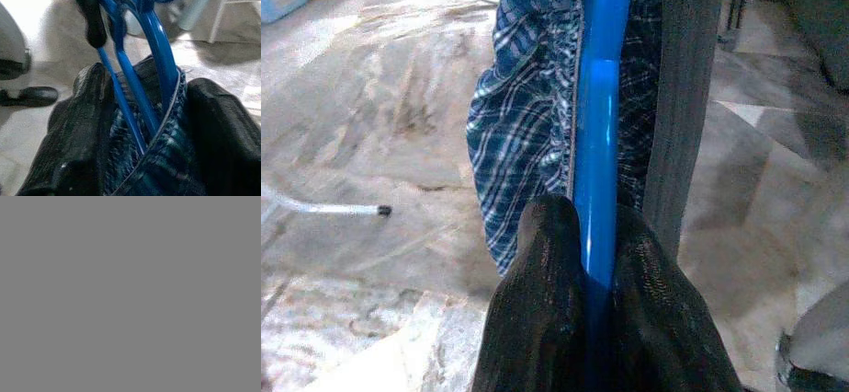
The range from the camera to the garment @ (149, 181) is 8 centimeters.
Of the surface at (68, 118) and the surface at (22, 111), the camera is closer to the surface at (68, 118).
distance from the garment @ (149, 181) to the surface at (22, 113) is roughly 80 centimeters
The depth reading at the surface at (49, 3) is 95 centimeters.
